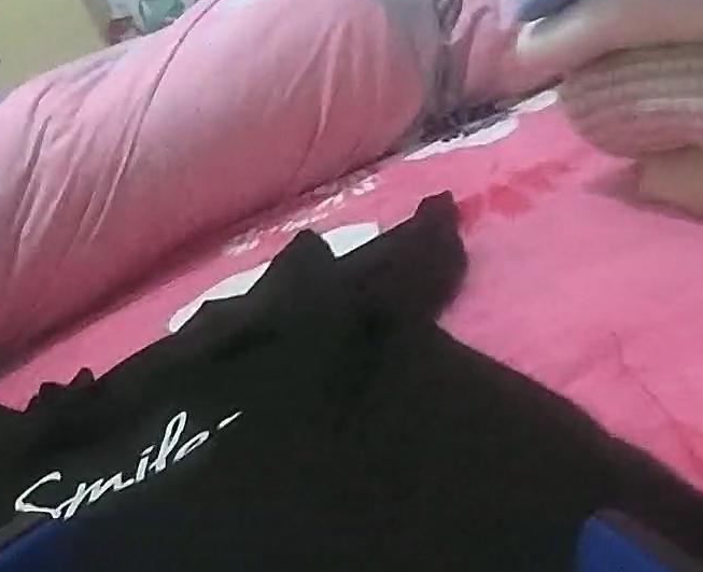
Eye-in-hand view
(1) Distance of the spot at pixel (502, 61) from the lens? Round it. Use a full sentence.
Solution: The camera is separated from the spot at pixel (502, 61) by 93cm.
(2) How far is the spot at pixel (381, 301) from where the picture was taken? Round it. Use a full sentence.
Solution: The spot at pixel (381, 301) is at a depth of 51cm.
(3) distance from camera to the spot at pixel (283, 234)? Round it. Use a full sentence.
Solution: The range from the camera to the spot at pixel (283, 234) is 81cm.
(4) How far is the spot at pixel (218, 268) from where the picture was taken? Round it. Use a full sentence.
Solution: In this image, the depth of the spot at pixel (218, 268) is roughly 79cm.
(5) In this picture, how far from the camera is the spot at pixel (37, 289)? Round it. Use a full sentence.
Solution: The camera is separated from the spot at pixel (37, 289) by 77cm.
